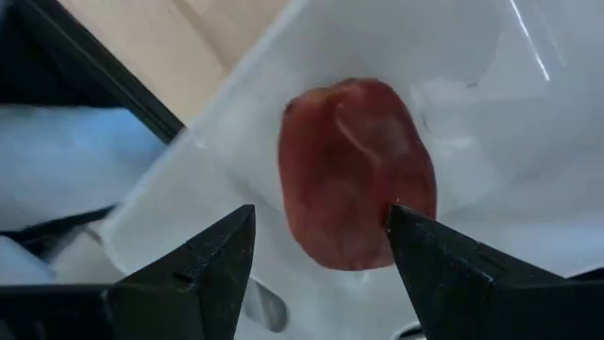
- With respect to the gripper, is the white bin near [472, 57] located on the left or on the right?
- right
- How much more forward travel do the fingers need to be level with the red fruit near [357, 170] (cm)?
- 1.5 cm
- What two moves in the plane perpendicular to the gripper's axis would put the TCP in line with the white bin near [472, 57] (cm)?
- 6.4 cm right and 5.5 cm up
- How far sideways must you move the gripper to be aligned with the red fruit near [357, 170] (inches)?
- 0.5 in right
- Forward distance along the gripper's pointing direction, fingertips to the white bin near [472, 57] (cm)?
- 4.4 cm
